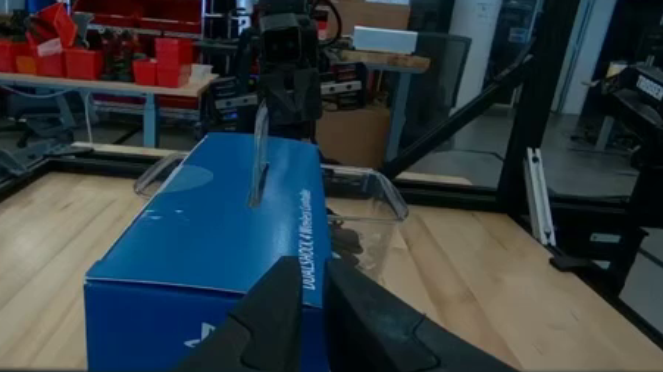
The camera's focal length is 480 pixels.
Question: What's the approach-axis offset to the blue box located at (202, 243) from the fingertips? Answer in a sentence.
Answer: Counting only the direction the gripper points, the blue box located at (202, 243) is ahead of the jaw tips by 0.041 m.

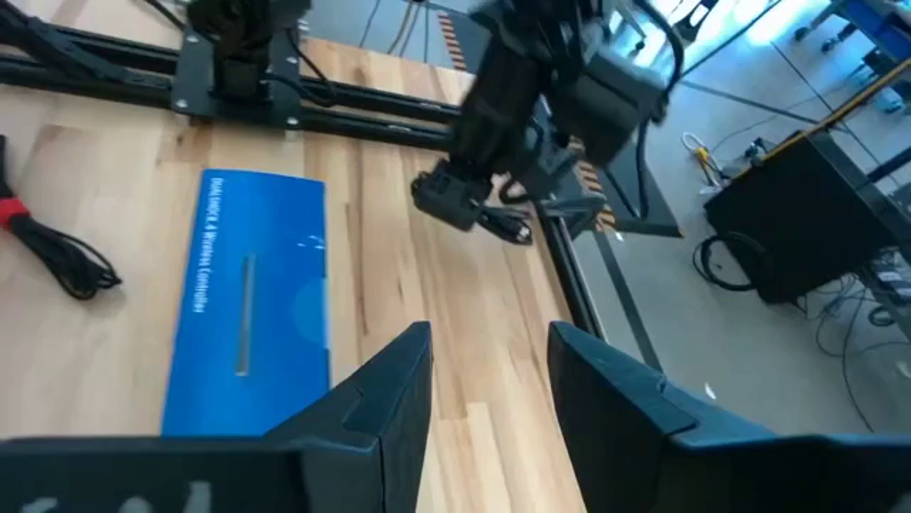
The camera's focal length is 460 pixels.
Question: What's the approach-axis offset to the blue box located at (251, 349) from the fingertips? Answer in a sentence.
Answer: Counting only the direction the gripper points, the blue box located at (251, 349) is ahead of the jaw tips by 0.078 m.

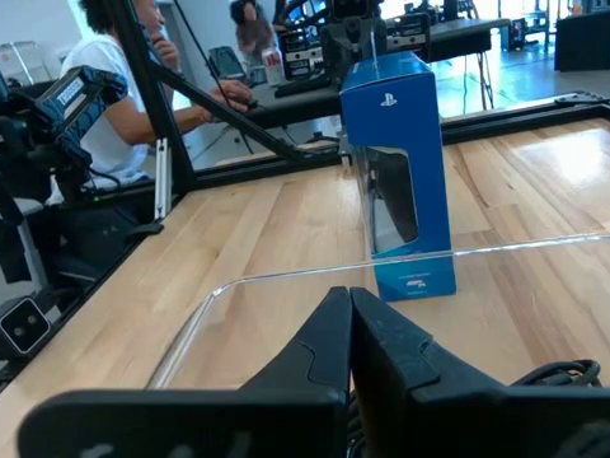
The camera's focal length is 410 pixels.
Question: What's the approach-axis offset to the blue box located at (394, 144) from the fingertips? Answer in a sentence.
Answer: Counting only the direction the gripper points, the blue box located at (394, 144) is ahead of the jaw tips by 0.206 m.

